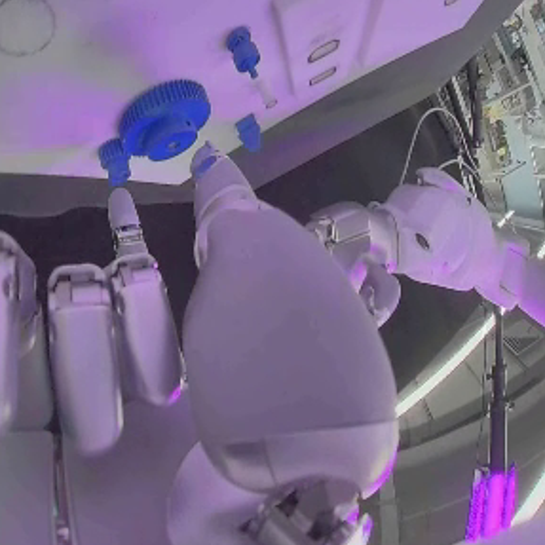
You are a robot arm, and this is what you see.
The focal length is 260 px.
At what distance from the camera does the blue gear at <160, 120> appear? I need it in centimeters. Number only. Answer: 12.3
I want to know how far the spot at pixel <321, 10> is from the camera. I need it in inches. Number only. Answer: 4.3
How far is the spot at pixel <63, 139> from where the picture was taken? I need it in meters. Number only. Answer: 0.103
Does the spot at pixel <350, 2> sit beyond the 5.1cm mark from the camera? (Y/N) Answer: Y
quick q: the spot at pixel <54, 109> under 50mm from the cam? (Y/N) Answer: N
